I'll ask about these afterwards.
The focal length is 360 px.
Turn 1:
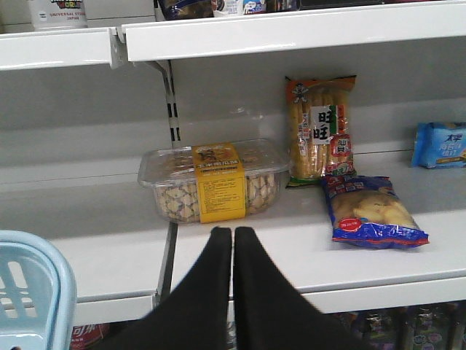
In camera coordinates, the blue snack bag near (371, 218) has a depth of 48.3 centimeters.
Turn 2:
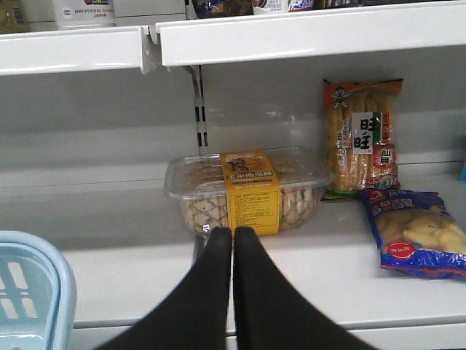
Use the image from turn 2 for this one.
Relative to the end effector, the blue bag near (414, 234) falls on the right.
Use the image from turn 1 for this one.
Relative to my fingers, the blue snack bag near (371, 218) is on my right.
